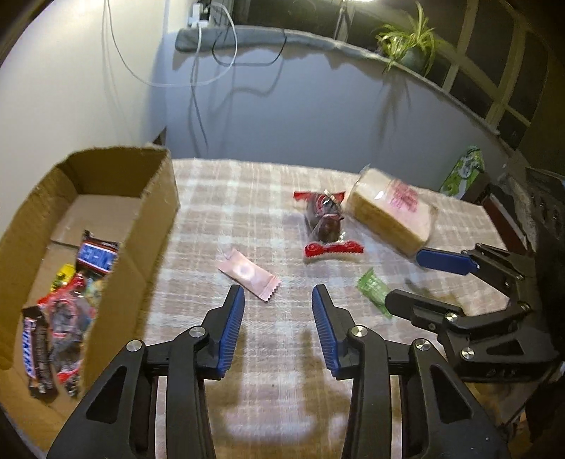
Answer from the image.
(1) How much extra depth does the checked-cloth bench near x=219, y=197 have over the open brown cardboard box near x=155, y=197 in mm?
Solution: 80 mm
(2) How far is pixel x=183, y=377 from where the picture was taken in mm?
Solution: 53 mm
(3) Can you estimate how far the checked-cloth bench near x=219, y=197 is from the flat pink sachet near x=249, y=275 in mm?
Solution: 96 mm
